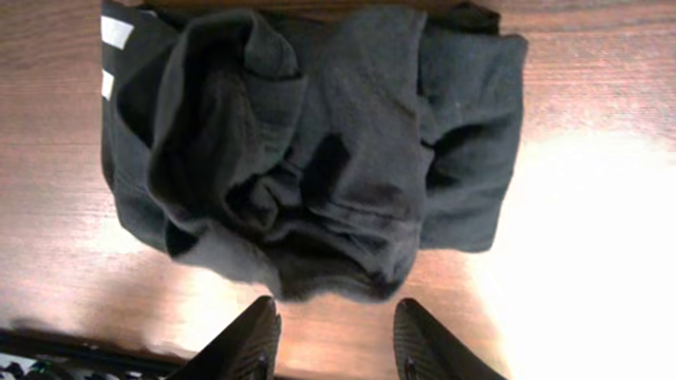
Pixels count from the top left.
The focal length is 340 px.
From the fingertips, how would one move along the gripper's axes to arrive at the dark garment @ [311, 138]?
1.3 cm left, 2.2 cm up and 9.8 cm forward.
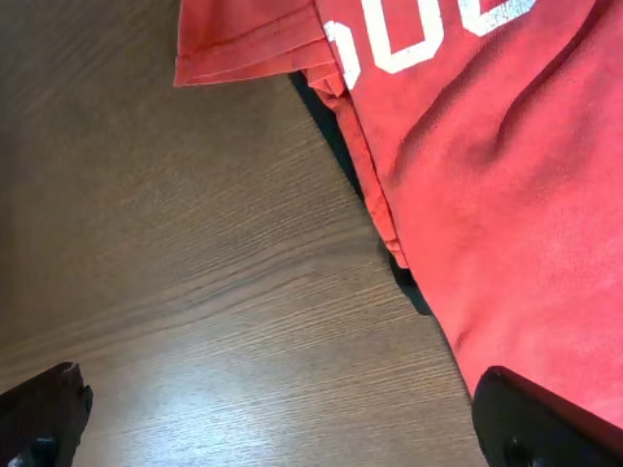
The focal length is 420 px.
From the fingertips, how would one move along the gripper's axes to arrive at the red T-shirt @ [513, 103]?
9.2 cm right, 4.9 cm up and 10.2 cm forward.
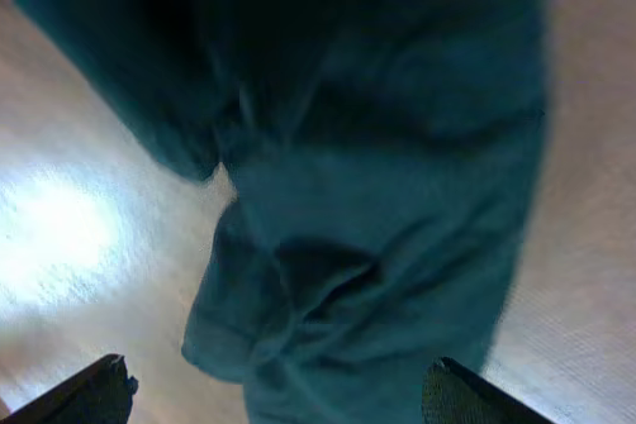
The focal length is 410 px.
From the fingertips, how would one move along the gripper's axes to arrive at the dark cloth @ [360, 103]?
4.8 cm right, 3.7 cm up and 17.8 cm forward.
